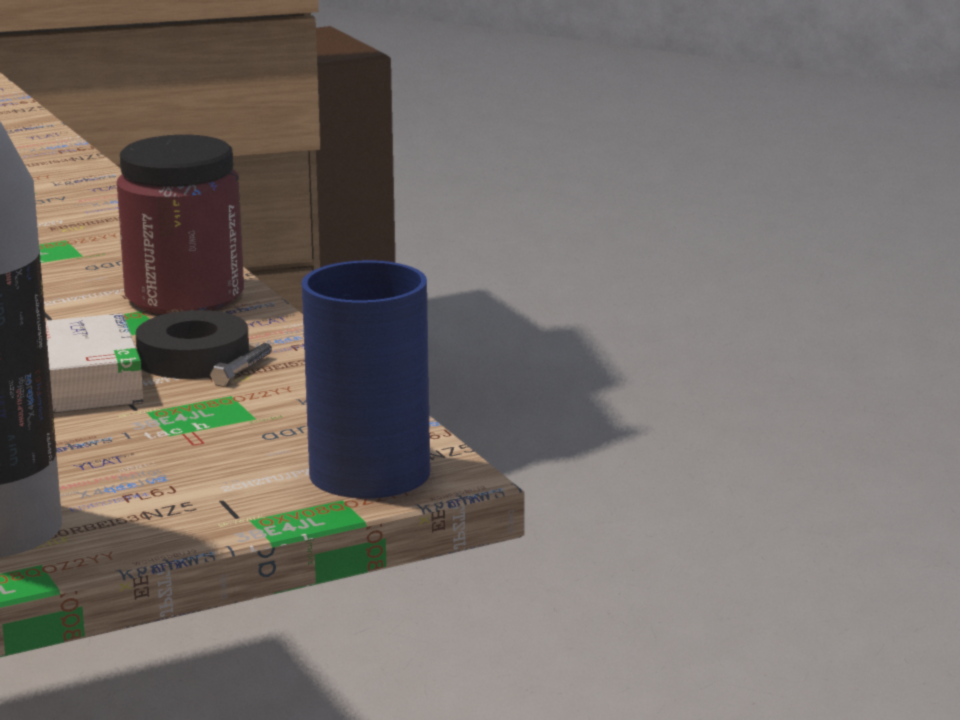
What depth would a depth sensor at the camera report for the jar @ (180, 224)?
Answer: 1.45 m.
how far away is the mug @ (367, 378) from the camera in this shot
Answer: 1.19 m.
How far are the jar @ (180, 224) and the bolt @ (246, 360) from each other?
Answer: 0.12 m.
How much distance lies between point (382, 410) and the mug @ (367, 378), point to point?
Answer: 0.02 m.
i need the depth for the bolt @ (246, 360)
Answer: 1.38 m.
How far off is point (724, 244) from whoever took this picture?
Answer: 3.76 m.
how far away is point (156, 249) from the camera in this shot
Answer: 1.46 m.
